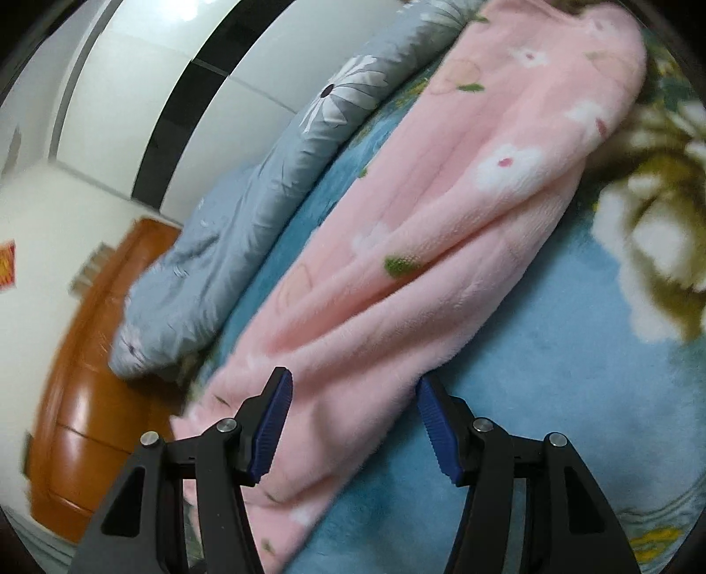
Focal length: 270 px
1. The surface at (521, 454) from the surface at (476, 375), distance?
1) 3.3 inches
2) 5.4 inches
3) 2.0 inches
3)
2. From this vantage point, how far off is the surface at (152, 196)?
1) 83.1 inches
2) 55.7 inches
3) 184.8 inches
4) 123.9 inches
2)
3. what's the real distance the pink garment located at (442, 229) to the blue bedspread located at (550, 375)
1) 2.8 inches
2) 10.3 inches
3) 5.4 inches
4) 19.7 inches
1)
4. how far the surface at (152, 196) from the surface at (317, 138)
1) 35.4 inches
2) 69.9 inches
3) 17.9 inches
2)
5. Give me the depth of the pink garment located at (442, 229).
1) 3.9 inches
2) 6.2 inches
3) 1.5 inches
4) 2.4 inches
1)
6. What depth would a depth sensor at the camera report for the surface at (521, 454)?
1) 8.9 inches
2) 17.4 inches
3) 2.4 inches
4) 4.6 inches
3)
